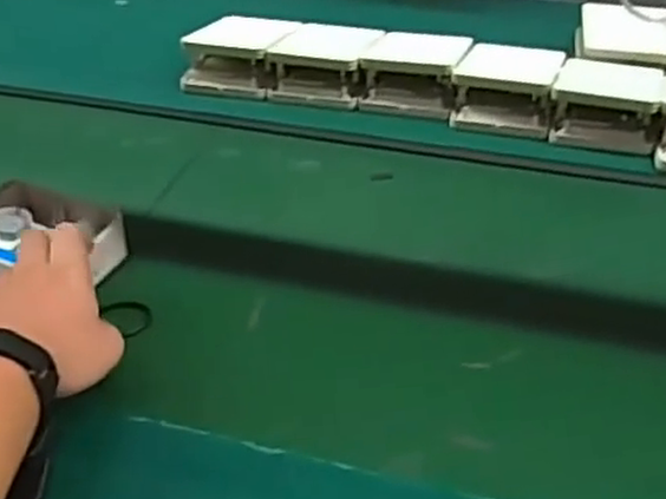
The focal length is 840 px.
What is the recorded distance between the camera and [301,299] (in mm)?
675

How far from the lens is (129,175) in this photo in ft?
2.689

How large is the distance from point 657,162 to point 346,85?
0.321 meters

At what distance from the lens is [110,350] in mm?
535

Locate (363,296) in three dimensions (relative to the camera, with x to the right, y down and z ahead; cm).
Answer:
(2.4, 3.8, 67.9)

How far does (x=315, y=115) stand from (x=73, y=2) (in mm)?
485

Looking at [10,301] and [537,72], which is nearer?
[10,301]

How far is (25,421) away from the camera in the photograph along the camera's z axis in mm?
428

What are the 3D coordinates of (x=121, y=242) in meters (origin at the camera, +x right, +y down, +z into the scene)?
(-0.179, -0.006, 0.706)

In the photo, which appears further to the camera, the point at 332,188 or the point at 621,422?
the point at 332,188

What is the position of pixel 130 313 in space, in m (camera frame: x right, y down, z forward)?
(-0.159, 0.050, 0.653)

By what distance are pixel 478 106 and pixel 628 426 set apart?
40.1cm

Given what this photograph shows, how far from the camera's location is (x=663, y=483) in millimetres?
545

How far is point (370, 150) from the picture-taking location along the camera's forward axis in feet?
2.754

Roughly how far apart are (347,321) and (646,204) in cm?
31.2

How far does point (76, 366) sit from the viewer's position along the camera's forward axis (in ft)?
1.637

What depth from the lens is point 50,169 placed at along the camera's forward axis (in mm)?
833

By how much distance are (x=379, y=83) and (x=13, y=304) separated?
1.628ft

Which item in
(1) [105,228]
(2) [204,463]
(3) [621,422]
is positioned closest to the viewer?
(2) [204,463]

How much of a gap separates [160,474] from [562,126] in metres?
0.538

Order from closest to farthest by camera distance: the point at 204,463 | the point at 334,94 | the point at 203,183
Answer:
the point at 204,463 < the point at 203,183 < the point at 334,94

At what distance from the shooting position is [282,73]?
36.30 inches

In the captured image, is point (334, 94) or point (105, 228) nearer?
point (105, 228)
